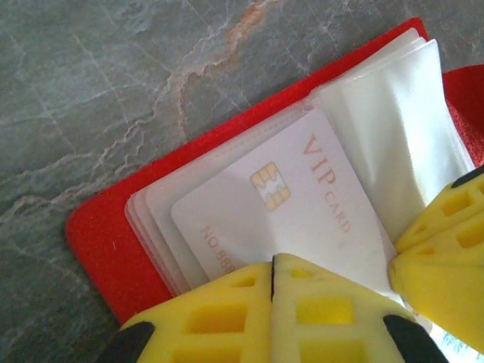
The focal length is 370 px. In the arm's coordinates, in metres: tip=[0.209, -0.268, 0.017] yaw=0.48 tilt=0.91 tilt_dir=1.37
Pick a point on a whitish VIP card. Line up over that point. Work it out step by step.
Whitish VIP card: pixel (297, 196)
Going straight down, the gripper lands at: (256, 272)
Error right in the image ≈ 0.007 m
Error up in the image ≈ 0.021 m
Image right, in the arm's axes = (cos(yaw), sin(yaw)) = (cos(0.48), sin(0.48)) = (0.887, 0.462)
Image up, in the arm's axes = (-sin(yaw), cos(yaw)) = (-0.462, 0.887)
Move = error right × image right + error up × image up = 0.007 × (0.887, 0.462) + 0.021 × (-0.462, 0.887) = (-0.003, 0.022) m
Goal = tip + move = (0.209, -0.268) + (-0.003, 0.022) = (0.206, -0.246) m
Length of the move = √((-0.003)² + 0.022²) = 0.022 m
Lined up before moving (within 0.02 m)? 0.022 ≥ 0.02, so no
